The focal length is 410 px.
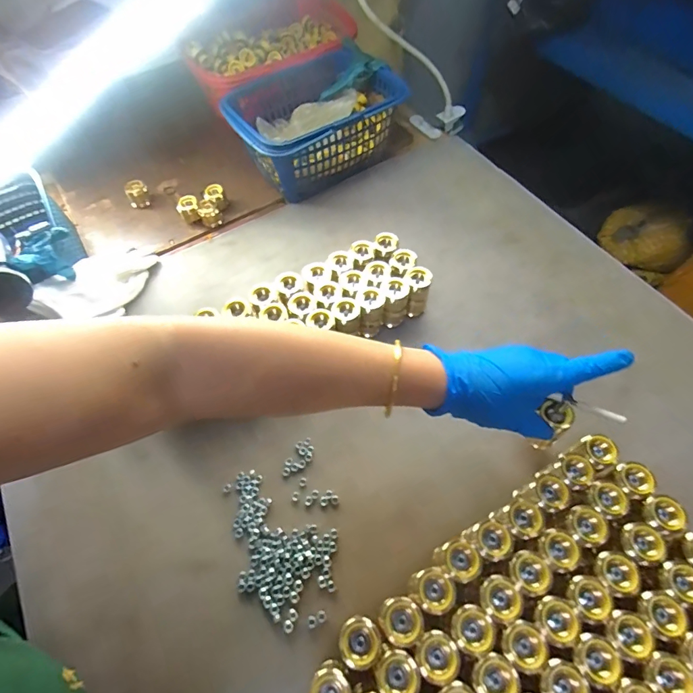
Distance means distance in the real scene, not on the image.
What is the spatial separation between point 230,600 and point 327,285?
331 mm

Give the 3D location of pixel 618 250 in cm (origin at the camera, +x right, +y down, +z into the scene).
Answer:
(82.9, -29.3, 125.3)

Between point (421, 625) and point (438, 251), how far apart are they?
445 mm

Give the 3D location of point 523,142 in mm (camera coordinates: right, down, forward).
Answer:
(550, -634, 1276)

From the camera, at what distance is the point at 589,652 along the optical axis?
304mm

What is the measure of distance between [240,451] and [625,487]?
36.9cm

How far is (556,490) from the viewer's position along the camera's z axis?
1.172 ft

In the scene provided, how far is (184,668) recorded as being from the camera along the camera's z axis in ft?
1.135

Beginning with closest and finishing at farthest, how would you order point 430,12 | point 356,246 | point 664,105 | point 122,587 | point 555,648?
point 555,648, point 122,587, point 356,246, point 664,105, point 430,12

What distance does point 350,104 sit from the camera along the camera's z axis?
0.604 m

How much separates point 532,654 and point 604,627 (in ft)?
0.197

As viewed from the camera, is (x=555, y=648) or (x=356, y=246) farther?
(x=356, y=246)

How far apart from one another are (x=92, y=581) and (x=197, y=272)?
37.9 cm

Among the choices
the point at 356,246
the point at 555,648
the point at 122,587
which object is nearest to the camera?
the point at 555,648

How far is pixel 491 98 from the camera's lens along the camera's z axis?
123.6 centimetres

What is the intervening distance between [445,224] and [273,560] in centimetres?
48.7

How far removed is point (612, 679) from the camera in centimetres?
29.3

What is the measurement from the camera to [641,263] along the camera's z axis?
123.4 cm

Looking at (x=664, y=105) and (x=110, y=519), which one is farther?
(x=664, y=105)

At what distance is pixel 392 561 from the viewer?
14.90 inches

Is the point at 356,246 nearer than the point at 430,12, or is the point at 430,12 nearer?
the point at 356,246

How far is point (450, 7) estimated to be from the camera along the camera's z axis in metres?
1.169

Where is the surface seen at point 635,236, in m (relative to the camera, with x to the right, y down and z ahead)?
(0.853, -0.323, 1.211)
